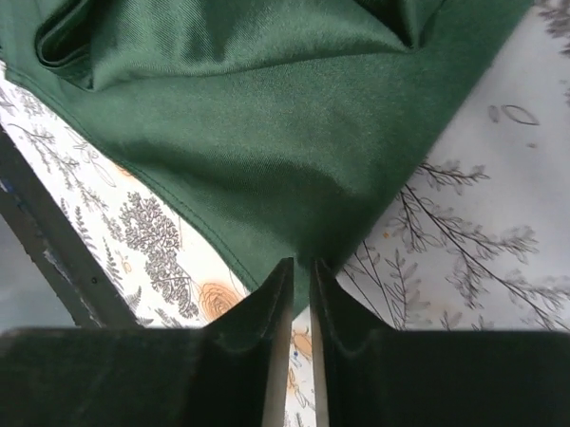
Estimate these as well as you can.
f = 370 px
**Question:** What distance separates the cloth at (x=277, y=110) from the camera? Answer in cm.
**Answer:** The camera is separated from the cloth at (x=277, y=110) by 13.5 cm.

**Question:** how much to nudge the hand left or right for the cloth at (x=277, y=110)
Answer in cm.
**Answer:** Laterally, the cloth at (x=277, y=110) lies away from the gripper tips by 0.8 cm to the left.

